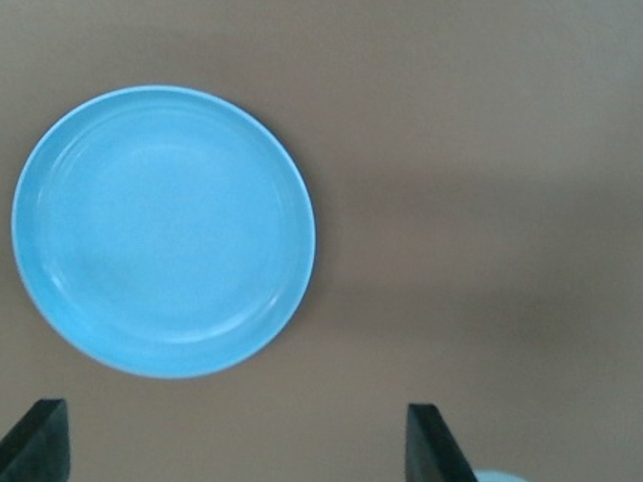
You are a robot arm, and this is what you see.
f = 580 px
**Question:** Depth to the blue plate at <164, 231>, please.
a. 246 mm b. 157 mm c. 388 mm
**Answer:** c

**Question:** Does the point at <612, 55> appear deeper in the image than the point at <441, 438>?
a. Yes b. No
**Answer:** a

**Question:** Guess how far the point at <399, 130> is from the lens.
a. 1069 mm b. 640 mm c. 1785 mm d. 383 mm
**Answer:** d

